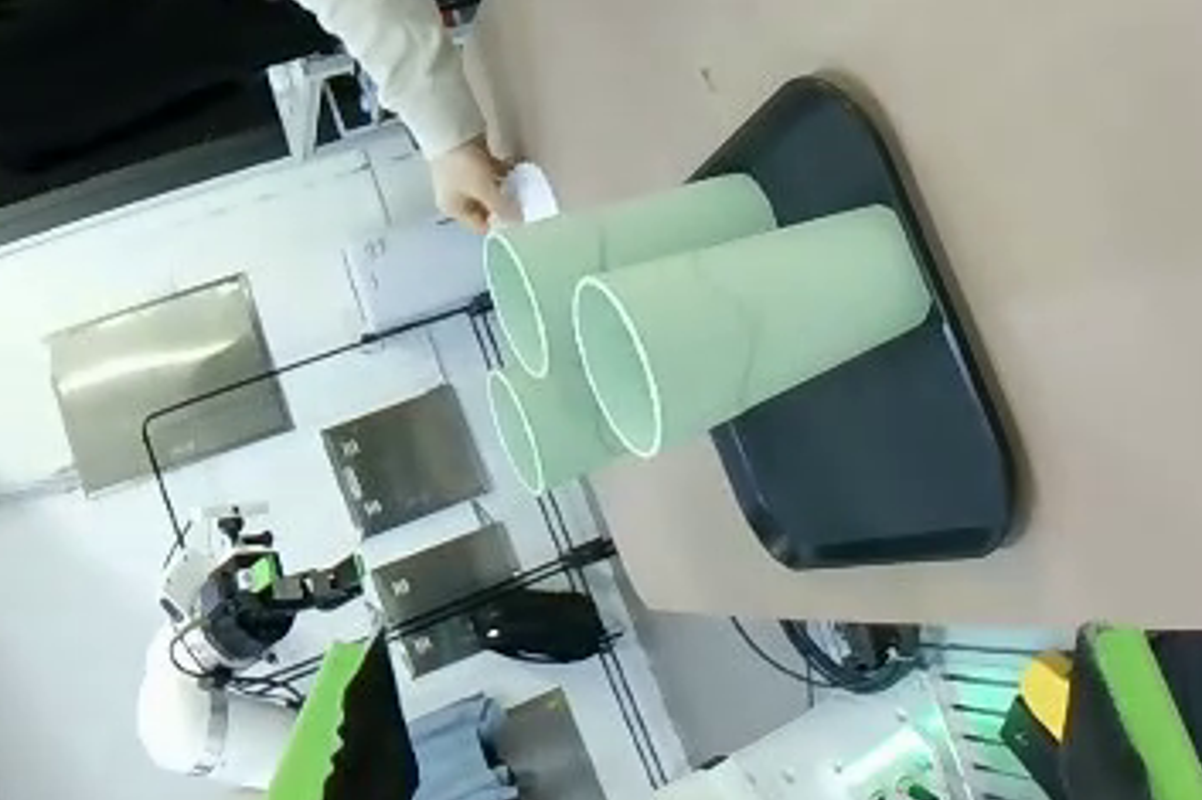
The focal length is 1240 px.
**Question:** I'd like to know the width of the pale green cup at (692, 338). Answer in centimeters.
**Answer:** Roughly 7.2 cm

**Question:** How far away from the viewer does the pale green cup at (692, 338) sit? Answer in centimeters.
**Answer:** Roughly 53.2 cm

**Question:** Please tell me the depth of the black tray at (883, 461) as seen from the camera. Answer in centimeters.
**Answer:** Roughly 69.7 cm

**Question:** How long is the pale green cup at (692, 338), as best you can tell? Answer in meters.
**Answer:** Roughly 0.166 m

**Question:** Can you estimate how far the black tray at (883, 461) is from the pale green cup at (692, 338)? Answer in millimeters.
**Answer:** Roughly 209 mm

